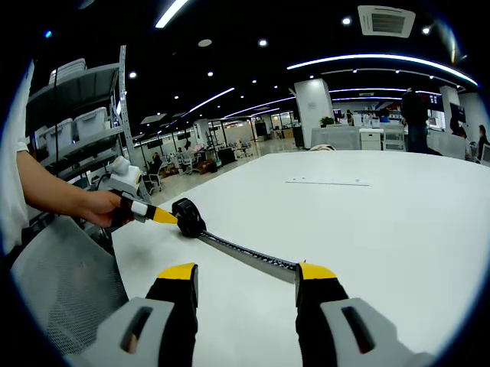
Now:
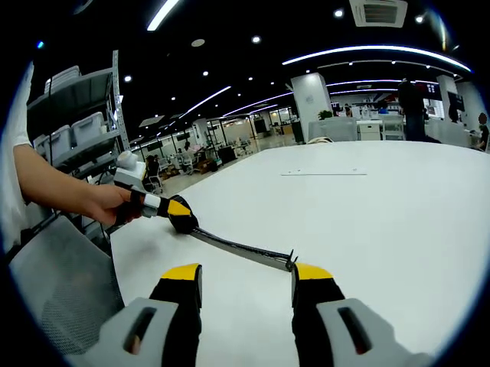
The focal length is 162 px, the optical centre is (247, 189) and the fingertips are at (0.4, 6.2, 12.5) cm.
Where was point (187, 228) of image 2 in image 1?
[194, 232]
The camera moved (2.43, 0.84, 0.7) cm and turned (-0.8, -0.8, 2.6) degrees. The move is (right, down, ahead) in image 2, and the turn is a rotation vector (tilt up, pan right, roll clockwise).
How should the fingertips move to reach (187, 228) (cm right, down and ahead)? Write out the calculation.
Match in image 1: (194, 232)
Lens distortion: too large to triangulate
Estimated depth ≈ 34.3 cm
Right of the camera ≈ -13.7 cm
Down from the camera ≈ 9.1 cm
Offset = (right, down, depth) - fingertips = (-13.7, 9.1, 34.3) - (0.4, 6.2, 12.5) = (-14.1, 2.9, 21.8) cm
Between the fingers? no
